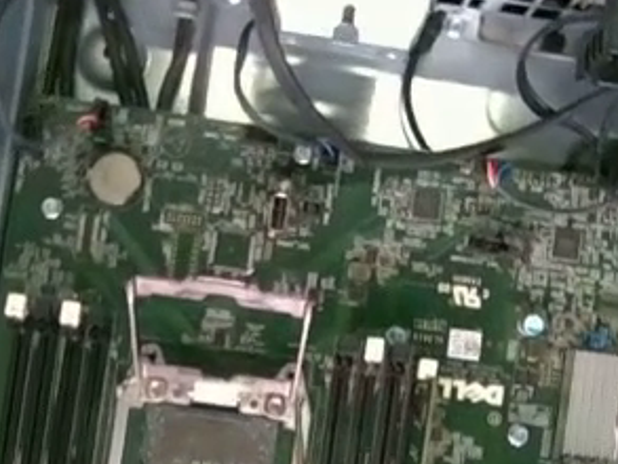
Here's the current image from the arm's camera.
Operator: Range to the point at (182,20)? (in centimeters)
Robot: 35.8 cm
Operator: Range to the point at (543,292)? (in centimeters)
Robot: 33.6 cm
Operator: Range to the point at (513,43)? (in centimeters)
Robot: 36.7 cm
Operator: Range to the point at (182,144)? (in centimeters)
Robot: 33.7 cm
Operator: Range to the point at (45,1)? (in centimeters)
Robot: 34.6 cm
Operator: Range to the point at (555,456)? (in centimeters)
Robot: 32.6 cm
